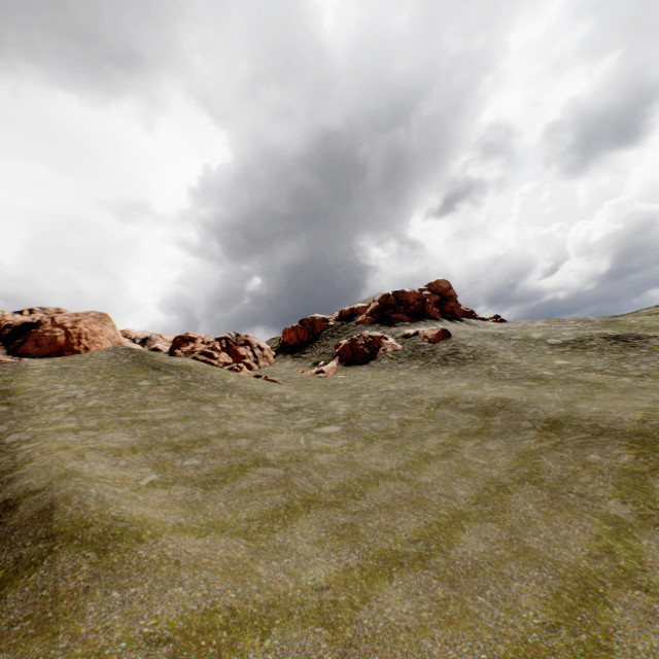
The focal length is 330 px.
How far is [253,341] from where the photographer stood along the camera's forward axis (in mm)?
42438

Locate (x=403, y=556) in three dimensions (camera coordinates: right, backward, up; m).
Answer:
(1.85, -8.27, -5.70)

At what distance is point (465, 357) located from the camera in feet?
98.1

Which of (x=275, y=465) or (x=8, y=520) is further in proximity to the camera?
(x=275, y=465)

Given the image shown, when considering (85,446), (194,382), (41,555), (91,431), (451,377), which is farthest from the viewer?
(451,377)

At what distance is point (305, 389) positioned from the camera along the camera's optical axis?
27484mm

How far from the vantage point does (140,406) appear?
732 inches

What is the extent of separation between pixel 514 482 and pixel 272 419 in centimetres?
1225

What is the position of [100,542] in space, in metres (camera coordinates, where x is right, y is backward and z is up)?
(-4.86, -7.00, -4.51)

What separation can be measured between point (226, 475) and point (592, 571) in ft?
35.4

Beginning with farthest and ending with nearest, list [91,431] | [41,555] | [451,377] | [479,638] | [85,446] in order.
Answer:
[451,377] → [91,431] → [85,446] → [41,555] → [479,638]

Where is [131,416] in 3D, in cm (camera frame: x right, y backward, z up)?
(-1014, -1686, -445)

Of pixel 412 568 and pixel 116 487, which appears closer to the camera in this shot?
pixel 412 568

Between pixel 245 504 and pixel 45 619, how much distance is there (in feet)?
17.2

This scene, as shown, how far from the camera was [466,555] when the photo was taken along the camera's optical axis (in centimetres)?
830

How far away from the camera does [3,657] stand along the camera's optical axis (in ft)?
16.5

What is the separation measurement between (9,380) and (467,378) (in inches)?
1273

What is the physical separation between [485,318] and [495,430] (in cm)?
4042

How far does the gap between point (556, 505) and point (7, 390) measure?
1110 inches

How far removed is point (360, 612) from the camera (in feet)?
21.2

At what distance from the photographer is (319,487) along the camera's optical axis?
11.4m

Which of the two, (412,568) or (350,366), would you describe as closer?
(412,568)

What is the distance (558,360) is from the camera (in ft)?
88.2
